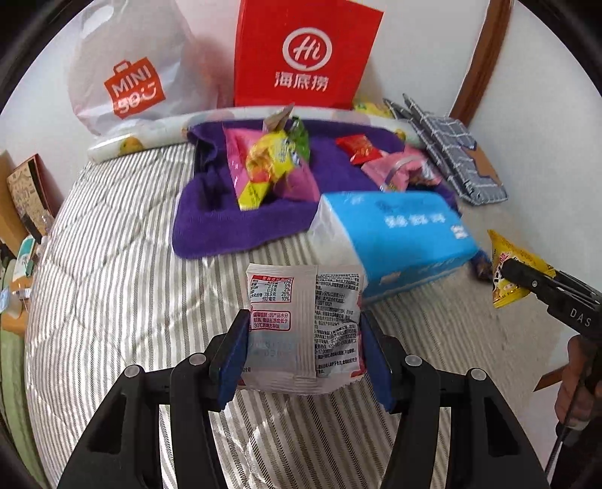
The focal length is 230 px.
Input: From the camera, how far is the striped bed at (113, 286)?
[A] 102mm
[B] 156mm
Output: B
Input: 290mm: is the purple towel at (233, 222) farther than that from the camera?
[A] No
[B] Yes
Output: A
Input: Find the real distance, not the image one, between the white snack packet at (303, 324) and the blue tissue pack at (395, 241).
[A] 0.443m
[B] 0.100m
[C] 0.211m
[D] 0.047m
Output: B
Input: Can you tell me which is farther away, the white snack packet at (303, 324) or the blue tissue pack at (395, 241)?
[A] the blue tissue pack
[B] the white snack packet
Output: A
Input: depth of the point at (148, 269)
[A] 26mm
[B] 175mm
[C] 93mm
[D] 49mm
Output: B
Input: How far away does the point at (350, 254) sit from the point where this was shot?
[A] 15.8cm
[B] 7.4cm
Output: A
